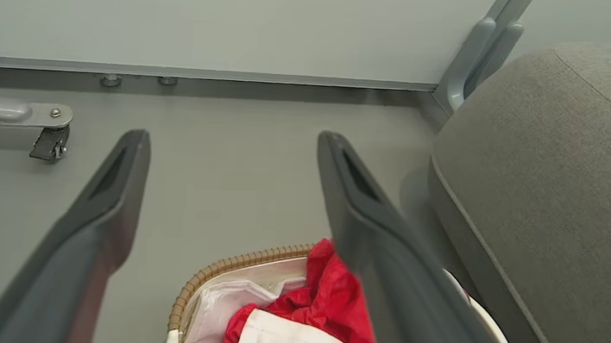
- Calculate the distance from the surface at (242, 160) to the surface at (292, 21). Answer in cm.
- 25.0 centimeters
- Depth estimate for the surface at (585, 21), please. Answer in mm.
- 907 millimeters
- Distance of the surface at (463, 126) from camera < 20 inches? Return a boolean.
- false
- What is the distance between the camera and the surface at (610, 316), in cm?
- 45.7 centimeters
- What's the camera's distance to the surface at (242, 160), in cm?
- 70.8 centimeters
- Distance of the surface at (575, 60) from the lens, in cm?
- 53.4 centimeters
